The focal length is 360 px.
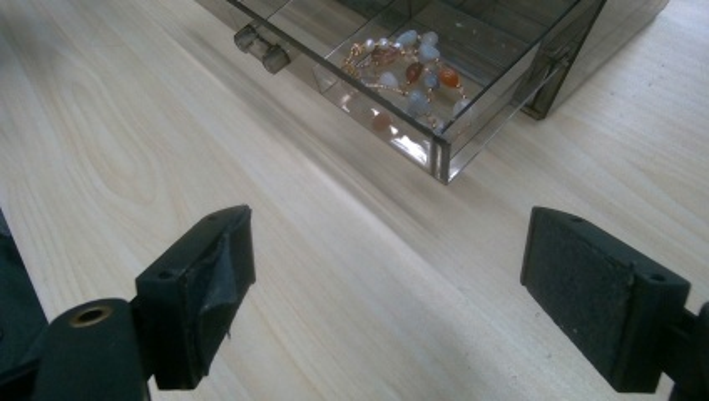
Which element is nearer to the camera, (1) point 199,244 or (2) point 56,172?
(1) point 199,244

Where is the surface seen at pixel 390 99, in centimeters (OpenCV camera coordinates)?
(1.6, -4.5, 16.3)

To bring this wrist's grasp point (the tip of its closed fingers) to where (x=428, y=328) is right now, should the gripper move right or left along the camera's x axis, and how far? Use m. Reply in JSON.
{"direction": "right", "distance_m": 0.021}

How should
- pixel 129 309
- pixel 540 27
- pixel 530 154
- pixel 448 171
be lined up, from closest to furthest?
pixel 129 309
pixel 448 171
pixel 530 154
pixel 540 27

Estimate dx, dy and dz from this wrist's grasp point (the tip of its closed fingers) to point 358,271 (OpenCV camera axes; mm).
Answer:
(-7, 25, 48)

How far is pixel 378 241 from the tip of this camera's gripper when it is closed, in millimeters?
55

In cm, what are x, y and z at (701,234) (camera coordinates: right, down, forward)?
(14.9, 1.5, 15.5)

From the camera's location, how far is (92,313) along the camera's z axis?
62 mm

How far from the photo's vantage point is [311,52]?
0.15 meters

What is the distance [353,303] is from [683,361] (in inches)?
4.29

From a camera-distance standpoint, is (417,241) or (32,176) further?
(32,176)

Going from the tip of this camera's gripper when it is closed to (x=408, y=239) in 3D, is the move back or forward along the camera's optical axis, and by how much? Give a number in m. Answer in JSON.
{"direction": "forward", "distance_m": 0.053}

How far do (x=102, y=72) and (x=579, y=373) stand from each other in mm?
317

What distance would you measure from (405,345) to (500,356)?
0.119ft

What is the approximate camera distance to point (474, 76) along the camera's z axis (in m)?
0.21

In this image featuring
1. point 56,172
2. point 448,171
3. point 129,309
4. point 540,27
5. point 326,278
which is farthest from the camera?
point 540,27

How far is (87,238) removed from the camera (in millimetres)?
181

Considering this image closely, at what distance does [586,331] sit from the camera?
0.08 meters

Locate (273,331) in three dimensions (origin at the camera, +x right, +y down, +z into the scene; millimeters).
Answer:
(-33, 54, 150)

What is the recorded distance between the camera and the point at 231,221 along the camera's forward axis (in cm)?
8.7

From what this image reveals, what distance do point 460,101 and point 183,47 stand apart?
20.1cm

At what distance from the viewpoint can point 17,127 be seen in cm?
22.5

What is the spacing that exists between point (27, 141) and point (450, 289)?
0.26 m

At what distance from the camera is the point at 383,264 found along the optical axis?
0.16 metres

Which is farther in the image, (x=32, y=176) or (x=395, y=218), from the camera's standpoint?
(x=32, y=176)

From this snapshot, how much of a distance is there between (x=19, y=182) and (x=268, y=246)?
154 millimetres

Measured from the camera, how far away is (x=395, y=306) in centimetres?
15.1
